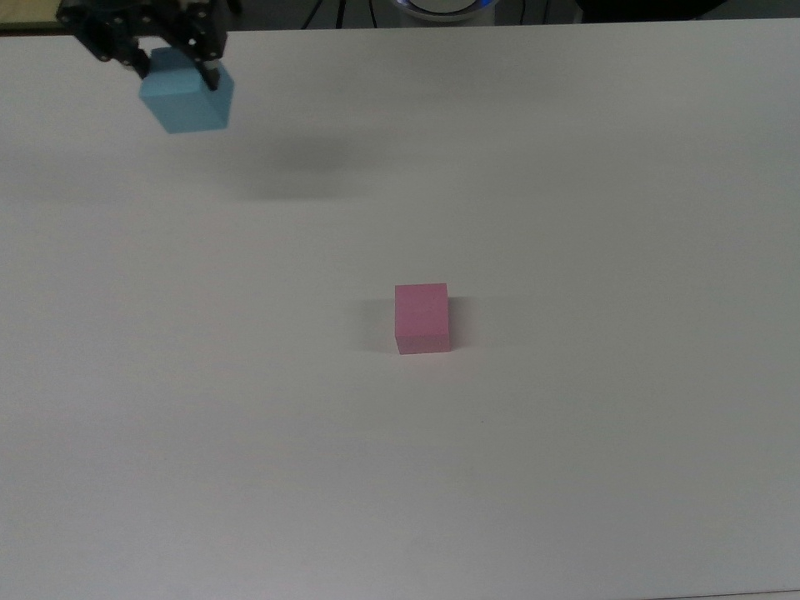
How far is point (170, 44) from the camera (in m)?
0.665
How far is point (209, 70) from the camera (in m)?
0.708
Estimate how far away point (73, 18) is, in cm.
65.0
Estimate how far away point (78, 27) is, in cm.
65.7
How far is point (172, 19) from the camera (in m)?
0.648
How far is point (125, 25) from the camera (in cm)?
64.9
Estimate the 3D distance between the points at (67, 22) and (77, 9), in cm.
1.5
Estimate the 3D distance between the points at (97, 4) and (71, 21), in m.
0.071
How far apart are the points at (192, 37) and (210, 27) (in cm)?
5.1
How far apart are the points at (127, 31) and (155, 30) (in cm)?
3.2
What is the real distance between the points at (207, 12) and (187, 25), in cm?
5.1
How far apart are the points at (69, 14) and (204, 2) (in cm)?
12.1
